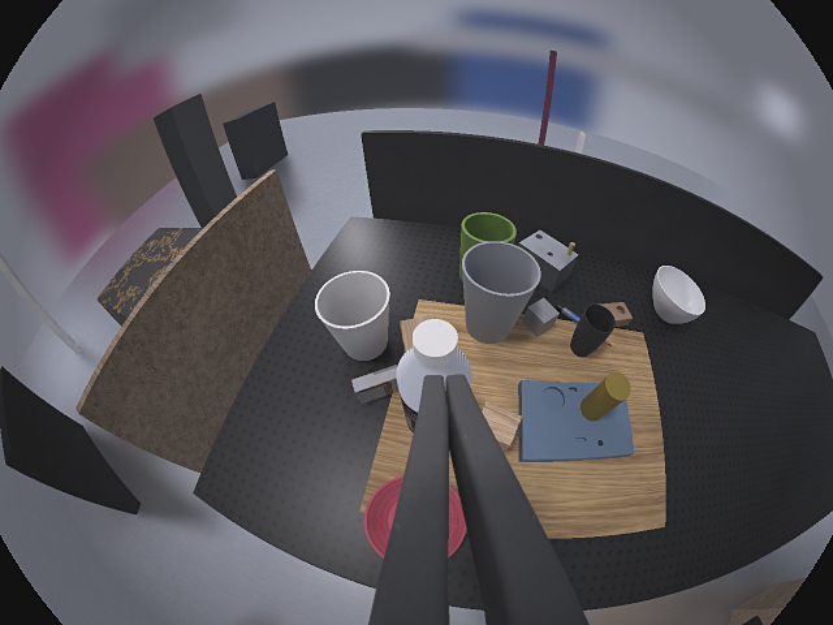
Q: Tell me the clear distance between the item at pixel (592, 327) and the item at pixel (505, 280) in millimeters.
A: 77 mm.
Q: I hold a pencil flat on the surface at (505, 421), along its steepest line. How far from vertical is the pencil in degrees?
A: 90 degrees.
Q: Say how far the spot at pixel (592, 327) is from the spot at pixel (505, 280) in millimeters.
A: 131 mm.
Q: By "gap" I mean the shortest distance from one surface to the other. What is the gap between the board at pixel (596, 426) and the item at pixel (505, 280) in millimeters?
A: 64 mm.
